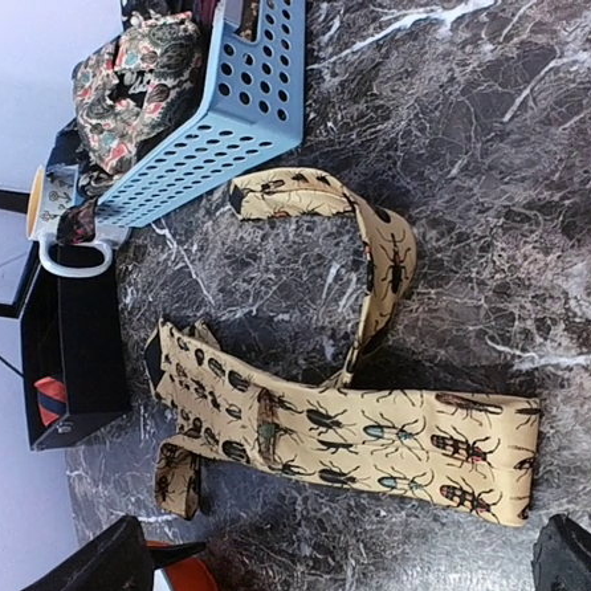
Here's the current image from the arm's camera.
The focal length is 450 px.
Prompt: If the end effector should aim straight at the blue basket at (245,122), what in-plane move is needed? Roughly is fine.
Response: Left by 0.06 metres, up by 0.09 metres.

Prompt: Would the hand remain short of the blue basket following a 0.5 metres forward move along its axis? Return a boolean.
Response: False

